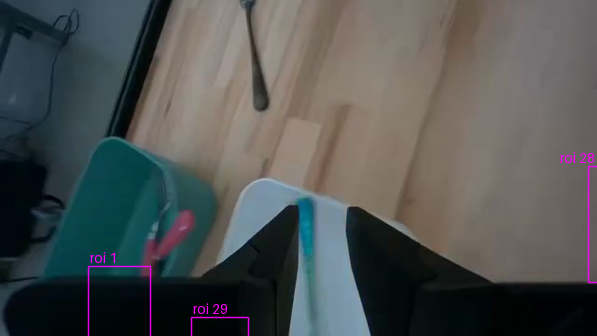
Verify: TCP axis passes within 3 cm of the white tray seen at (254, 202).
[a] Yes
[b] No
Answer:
b
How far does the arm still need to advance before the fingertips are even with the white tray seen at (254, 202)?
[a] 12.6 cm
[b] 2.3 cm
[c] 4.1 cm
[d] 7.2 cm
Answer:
a
